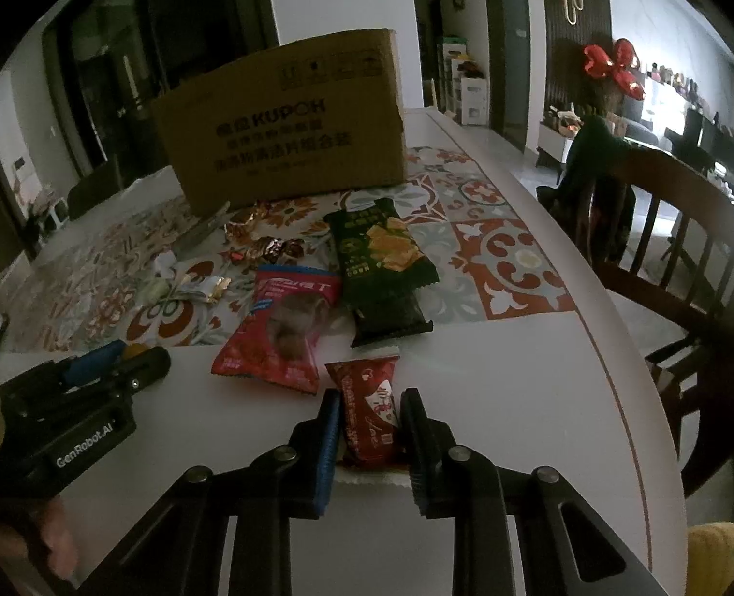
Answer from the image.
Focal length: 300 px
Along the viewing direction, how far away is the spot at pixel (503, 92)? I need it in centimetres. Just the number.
239.9
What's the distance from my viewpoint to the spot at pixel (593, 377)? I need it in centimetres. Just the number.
11.8
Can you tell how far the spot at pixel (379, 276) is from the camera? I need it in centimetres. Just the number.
16.1
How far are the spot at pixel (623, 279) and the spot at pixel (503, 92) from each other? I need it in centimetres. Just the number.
323.6
